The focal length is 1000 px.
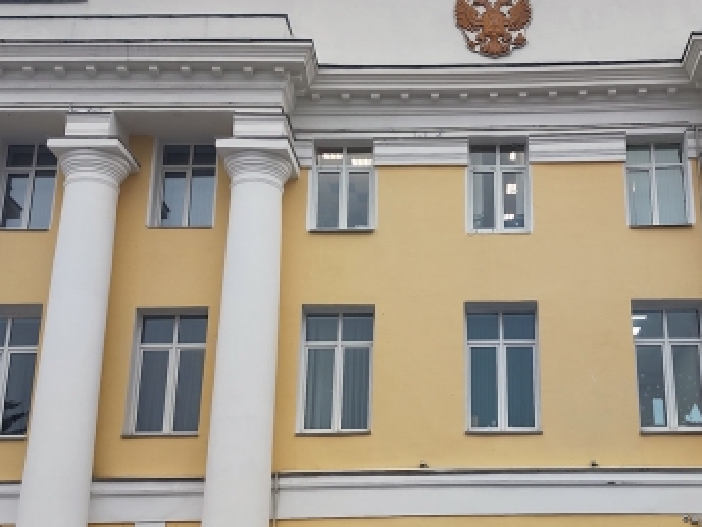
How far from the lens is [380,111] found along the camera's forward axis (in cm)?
1829

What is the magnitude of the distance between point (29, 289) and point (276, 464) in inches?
210

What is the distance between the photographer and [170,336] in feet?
58.0

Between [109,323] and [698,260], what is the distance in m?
10.1

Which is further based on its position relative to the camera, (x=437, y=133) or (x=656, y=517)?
(x=437, y=133)

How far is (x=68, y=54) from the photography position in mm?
17687

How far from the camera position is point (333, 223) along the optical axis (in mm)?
17996

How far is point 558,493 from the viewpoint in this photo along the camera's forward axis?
15.6 meters

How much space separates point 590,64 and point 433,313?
5.29m

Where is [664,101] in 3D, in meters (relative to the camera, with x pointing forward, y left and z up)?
(17.64, -5.67, 2.94)

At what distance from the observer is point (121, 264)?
17860 millimetres

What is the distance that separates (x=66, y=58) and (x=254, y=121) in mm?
3333

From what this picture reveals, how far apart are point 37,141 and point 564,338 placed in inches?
397

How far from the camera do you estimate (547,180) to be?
1761 cm

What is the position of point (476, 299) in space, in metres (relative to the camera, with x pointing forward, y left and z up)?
(16.98, -2.17, -0.61)

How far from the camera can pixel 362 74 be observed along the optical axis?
712 inches

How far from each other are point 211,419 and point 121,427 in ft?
5.90

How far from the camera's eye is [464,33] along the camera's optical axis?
18.9 metres

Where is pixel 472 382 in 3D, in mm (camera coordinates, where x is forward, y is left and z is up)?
(16723, -2067, -2019)
